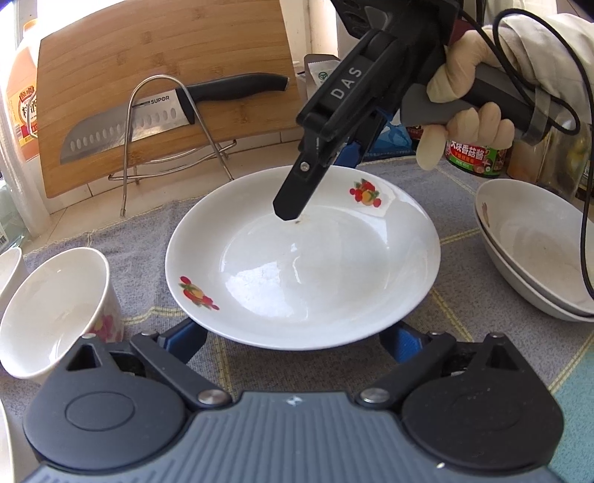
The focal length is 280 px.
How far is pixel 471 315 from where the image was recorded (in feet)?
0.525

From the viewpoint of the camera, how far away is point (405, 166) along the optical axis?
1.095 feet

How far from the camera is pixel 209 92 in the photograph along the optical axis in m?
0.264

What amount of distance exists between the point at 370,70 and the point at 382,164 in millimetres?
239

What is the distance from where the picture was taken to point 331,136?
0.403 feet

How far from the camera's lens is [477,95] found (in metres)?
0.133

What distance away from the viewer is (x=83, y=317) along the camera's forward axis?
17.5 centimetres

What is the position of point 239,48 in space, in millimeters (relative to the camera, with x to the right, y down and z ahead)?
(-68, -250, 272)

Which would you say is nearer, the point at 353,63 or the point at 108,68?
the point at 353,63

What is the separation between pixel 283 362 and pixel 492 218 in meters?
0.226

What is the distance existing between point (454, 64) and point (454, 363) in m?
0.174

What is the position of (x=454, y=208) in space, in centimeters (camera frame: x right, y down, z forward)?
(17.1, -4.4, 25.7)

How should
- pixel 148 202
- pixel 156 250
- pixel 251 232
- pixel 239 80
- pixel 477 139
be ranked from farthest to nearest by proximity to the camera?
pixel 148 202 → pixel 239 80 → pixel 156 250 → pixel 251 232 → pixel 477 139

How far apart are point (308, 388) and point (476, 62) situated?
231mm

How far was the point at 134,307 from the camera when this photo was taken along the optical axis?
0.186 metres

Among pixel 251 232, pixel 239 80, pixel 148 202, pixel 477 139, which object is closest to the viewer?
pixel 477 139

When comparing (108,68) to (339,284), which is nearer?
(339,284)

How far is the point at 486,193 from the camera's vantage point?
0.706 feet

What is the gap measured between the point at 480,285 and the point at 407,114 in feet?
0.455

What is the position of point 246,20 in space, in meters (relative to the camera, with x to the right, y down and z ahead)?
(-0.061, -0.295, 0.261)

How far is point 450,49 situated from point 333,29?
308 mm

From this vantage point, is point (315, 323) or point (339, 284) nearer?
point (315, 323)

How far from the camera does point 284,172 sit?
0.745 ft
